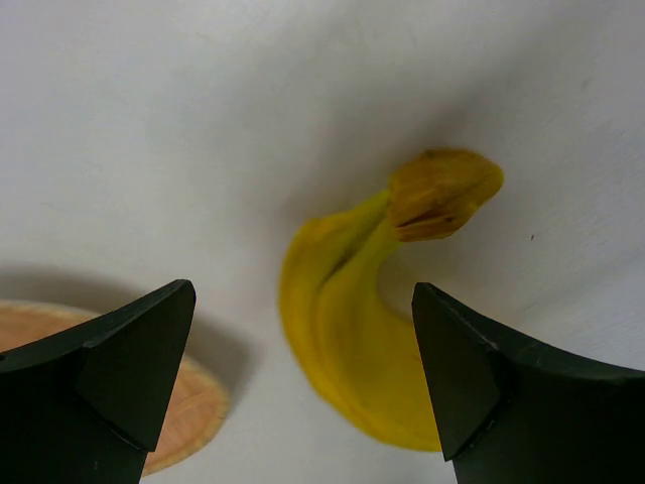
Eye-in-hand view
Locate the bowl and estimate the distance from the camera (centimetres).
(186,413), 30.2 cm

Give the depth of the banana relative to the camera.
~19.9 cm

